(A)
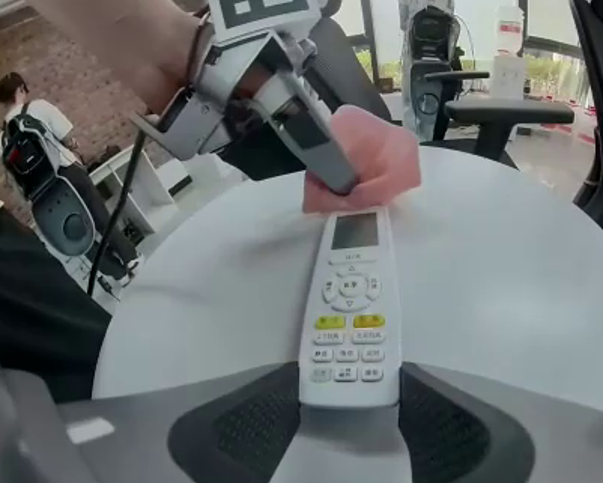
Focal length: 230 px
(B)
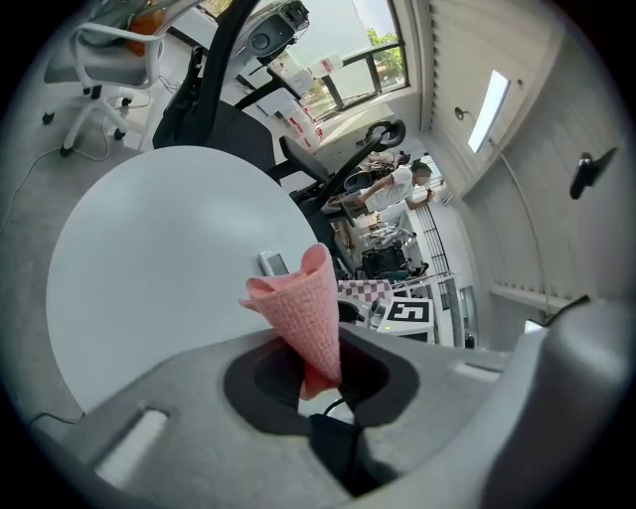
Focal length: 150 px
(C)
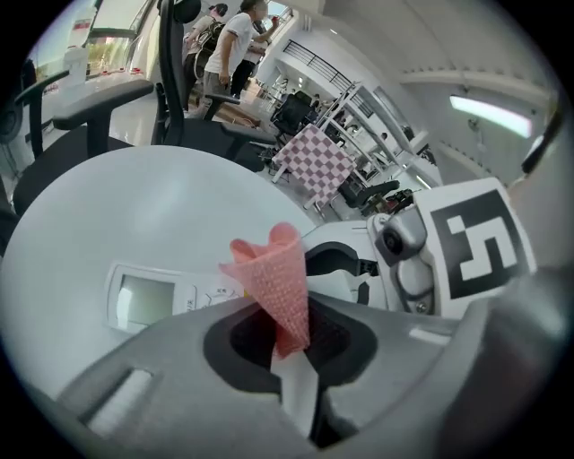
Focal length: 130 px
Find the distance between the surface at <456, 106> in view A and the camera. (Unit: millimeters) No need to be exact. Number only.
296
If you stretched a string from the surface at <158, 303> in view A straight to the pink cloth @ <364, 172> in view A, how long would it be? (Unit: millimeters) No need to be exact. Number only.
230
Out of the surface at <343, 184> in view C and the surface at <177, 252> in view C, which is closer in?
surface at <177, 252> in view C
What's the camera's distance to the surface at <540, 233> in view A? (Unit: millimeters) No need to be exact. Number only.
124
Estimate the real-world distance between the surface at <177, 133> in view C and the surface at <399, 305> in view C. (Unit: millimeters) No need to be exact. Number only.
663
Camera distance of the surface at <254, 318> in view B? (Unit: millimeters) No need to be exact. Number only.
193
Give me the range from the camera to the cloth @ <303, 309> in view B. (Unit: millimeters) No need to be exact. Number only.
67
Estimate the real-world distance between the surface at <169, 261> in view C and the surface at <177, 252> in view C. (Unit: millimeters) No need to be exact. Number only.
12
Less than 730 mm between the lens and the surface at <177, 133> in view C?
Yes.
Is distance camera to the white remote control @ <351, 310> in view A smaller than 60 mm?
No.
